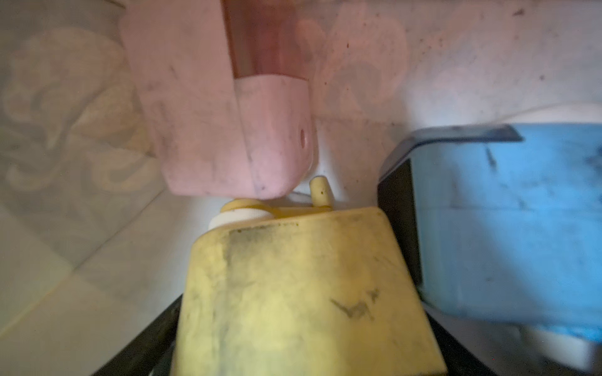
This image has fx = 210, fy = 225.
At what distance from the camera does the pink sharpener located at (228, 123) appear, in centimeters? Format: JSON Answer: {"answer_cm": 8.3}
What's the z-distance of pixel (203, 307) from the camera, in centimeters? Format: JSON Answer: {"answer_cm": 6.4}
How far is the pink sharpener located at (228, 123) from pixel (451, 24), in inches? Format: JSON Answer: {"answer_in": 3.6}
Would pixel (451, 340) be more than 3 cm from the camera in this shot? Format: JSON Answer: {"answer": true}
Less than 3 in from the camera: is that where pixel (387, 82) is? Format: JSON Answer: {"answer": false}
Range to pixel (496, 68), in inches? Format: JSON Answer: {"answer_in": 3.0}
